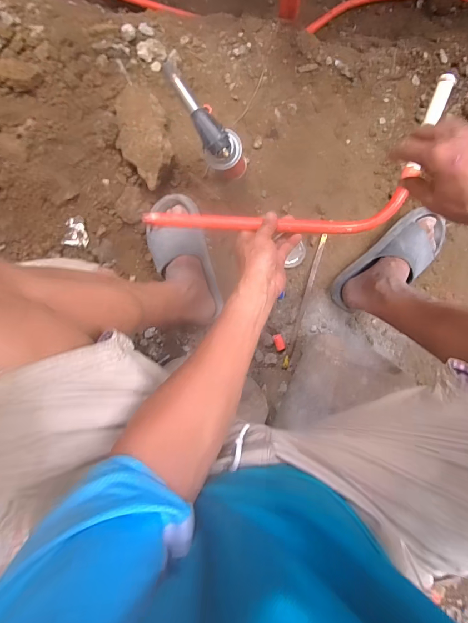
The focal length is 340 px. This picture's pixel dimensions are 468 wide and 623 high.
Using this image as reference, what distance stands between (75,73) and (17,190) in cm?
26.2

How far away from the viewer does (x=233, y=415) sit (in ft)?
1.28

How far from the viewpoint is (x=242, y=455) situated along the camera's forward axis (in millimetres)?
418

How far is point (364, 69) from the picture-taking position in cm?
65.7

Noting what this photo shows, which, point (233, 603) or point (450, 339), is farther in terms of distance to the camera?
point (450, 339)

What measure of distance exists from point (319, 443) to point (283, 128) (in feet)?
1.97

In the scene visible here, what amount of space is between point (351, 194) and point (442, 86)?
281mm

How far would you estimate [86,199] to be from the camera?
680 mm

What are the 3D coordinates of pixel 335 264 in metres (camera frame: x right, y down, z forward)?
(0.229, -0.111, 0.734)

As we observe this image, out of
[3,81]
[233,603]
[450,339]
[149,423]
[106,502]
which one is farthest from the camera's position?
[3,81]

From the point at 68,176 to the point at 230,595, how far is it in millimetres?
677

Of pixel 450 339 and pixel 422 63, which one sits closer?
pixel 450 339

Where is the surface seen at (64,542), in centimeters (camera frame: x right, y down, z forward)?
(-10.8, 14.6, 26.1)

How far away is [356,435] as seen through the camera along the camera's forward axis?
0.45m

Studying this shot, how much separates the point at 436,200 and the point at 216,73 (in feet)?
1.89

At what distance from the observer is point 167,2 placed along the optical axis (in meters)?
0.87

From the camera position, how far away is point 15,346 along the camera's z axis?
0.32 meters

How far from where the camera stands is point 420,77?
2.173ft

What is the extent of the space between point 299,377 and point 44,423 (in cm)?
43.5

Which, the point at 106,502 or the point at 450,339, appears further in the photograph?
the point at 450,339

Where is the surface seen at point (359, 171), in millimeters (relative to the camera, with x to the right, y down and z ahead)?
(282, -314, 702)

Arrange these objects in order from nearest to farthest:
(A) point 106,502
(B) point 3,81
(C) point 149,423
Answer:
(A) point 106,502
(C) point 149,423
(B) point 3,81

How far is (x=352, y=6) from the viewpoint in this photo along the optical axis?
0.78 metres
